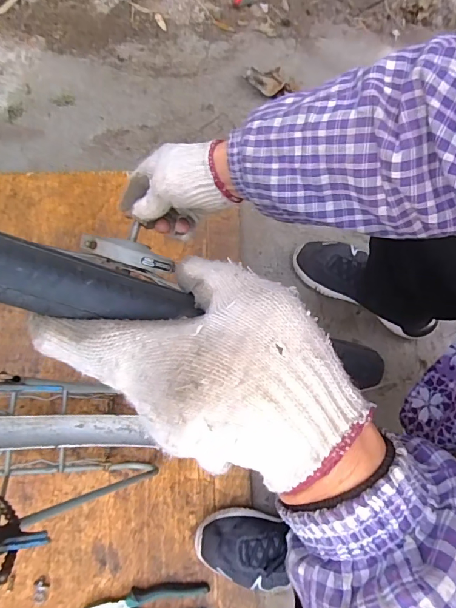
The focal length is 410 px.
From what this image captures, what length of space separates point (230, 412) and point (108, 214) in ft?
2.312

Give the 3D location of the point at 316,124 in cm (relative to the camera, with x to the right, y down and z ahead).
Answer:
(6.8, -13.9, 32.4)

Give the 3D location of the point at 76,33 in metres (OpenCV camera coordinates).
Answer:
(-0.337, -0.600, 0.914)

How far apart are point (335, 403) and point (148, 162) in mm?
367

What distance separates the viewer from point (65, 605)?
0.655 meters

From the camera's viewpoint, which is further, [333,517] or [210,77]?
[210,77]

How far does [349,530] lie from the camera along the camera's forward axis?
18.2 cm

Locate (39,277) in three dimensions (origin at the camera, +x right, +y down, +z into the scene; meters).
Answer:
(-0.087, -0.012, 0.189)

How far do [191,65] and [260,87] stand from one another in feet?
0.541

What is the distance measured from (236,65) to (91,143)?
36.2 cm

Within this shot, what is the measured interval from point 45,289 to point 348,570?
18.5cm

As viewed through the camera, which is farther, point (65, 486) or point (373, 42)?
point (373, 42)

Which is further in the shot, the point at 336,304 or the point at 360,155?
the point at 336,304

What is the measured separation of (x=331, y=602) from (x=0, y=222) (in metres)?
0.849

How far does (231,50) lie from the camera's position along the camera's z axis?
931 millimetres

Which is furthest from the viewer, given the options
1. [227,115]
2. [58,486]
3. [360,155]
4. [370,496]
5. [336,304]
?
[227,115]

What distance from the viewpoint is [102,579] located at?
0.666m

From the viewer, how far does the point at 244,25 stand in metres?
0.939

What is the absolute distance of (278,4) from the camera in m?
0.960

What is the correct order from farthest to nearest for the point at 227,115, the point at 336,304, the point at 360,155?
the point at 227,115
the point at 336,304
the point at 360,155

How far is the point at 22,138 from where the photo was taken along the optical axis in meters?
0.858

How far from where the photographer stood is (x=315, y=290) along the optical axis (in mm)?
811

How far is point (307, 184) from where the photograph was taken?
35.2 centimetres
